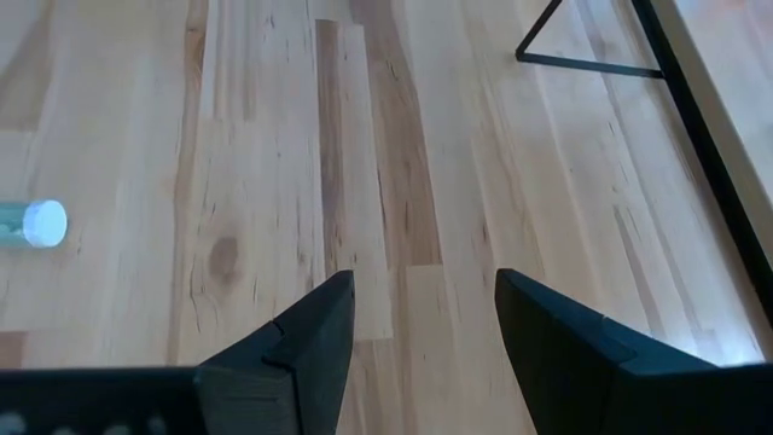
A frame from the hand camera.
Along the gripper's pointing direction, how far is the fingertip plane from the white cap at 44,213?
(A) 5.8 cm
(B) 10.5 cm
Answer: B
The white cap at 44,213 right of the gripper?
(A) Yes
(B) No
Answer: B
